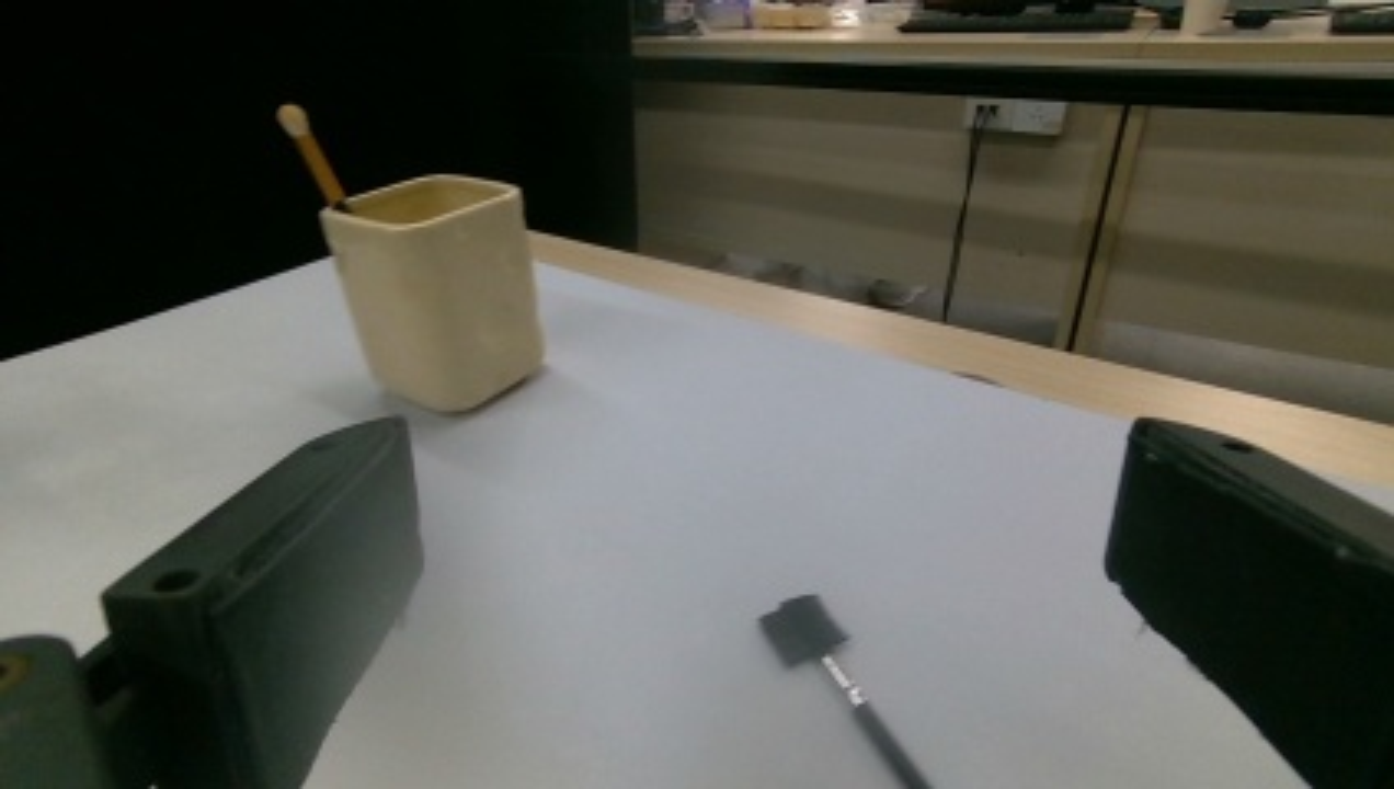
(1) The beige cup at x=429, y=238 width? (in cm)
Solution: About 10 centimeters.
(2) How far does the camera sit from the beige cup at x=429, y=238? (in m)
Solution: About 0.34 meters.
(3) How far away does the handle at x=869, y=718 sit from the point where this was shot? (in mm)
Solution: About 223 millimeters.
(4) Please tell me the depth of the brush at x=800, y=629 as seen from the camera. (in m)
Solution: About 0.25 meters.
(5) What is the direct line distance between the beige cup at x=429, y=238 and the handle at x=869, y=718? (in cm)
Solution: About 28 centimeters.
